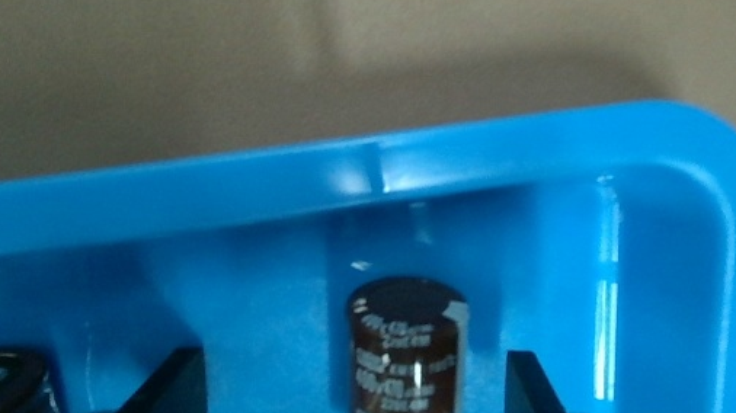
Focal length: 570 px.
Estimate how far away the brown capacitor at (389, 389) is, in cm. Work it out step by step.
Physical span ≈ 2.6 cm
Edges: (351, 389), (461, 389)
Span in the image = 461 - 351 = 110 px
Distance from the camera = focal length × physical span / span in the image = 570 × 2.6 / 110 = 13.5 cm
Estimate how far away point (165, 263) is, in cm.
13.9
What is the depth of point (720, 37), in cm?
15.1
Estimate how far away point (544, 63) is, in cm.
14.5
